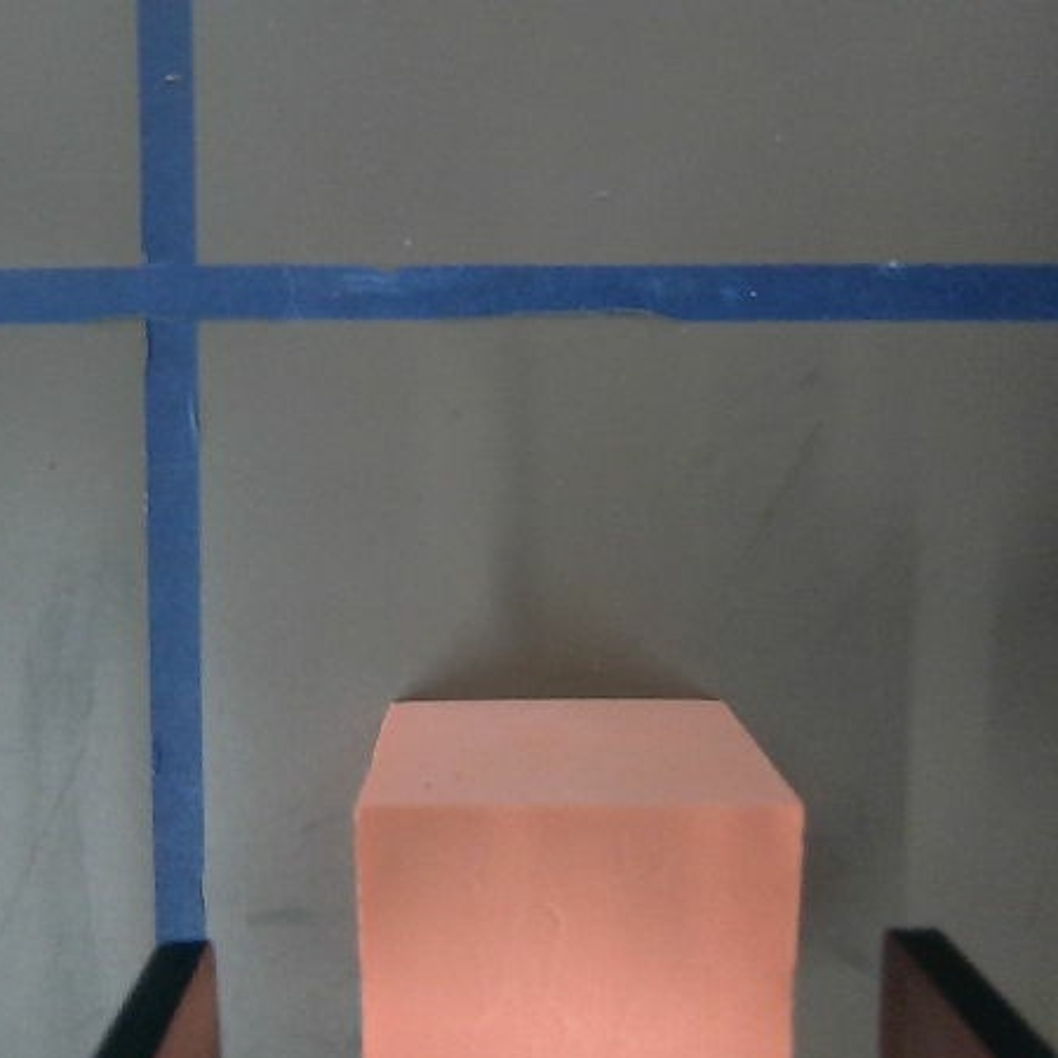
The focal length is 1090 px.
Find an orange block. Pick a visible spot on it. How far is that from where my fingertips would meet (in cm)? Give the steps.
Where the fingertips would meet: pixel (542, 960), depth ≈ 16.0 cm
Orange block: pixel (579, 868), depth ≈ 15.0 cm
Ahead = object depth − fingertip depth = 15.0 − 16.0 = -1.0 cm
Right of the fingertips ≈ 0.4 cm
Down from the fingertips ≈ -1.7 cm
Total distance = √(ahead² + right² + down²) = √((-1.0)² + 0.4² + (-1.7)²) = 2.0 cm
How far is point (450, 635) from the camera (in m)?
0.204
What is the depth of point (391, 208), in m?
0.196
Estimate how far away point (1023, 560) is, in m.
0.196
